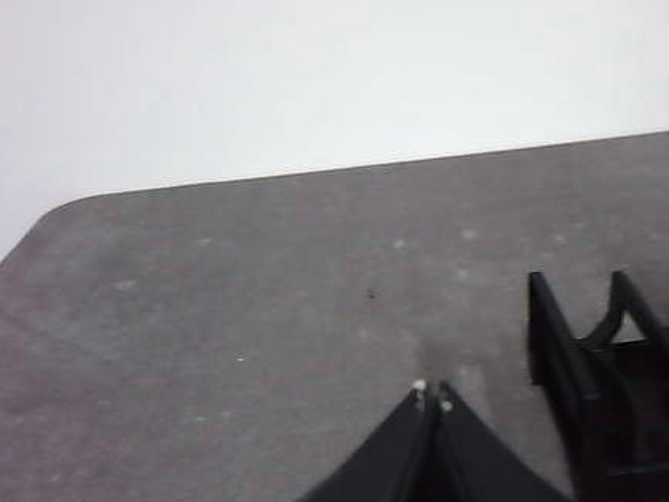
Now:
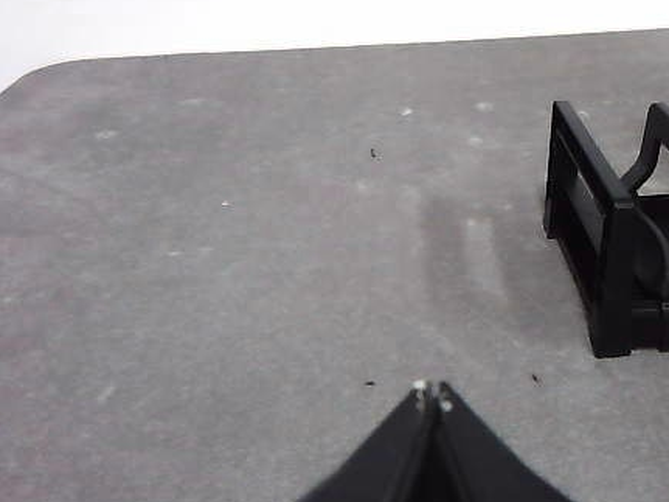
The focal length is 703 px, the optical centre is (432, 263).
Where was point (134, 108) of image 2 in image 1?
[148, 251]
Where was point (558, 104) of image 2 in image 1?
[533, 276]
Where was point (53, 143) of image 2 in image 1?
[77, 297]
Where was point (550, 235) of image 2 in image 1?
[535, 382]
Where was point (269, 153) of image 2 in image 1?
[276, 298]
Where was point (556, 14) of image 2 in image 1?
[531, 128]
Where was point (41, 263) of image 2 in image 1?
[80, 436]
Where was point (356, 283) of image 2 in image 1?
hidden
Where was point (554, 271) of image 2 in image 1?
[540, 422]
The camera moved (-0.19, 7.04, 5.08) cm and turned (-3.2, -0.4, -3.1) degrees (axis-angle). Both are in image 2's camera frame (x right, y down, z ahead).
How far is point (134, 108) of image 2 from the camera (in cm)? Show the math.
Match in image 1: (148, 251)
Lens distortion: small
Corrected for the turn = (148, 251) rotated by (3.2, 0.4, 3.1) degrees = (155, 197)
Shift in y = 197 − 108 = 89 px
Pixels from centre = 197 − 263 = -66 px
Depth = (focal length × move down − pixels from centre × move ahead) ÷ shift = (703 × 7.04 − (-66) × 5.08) ÷ 89 = (4949.12 − (-335.28)) ÷ 89 = 5284.4 ÷ 89 = 59.4 cm
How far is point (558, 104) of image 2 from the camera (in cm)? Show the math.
Match in image 1: (533, 276)
Lens distortion: small
Corrected for the turn = (533, 276) rotated by (3.2, 0.4, 3.1) degrees = (538, 242)
Shift in y = 242 − 104 = 138 px
Pixels from centre = 242 − 263 = -21 px
Depth = (focal length × move down − pixels from centre × move ahead) ÷ shift = (703 × 7.04 − (-21) × 5.08) ÷ 138 = (4949.12 − (-106.68)) ÷ 138 = 5055.8 ÷ 138 = 36.6 cm
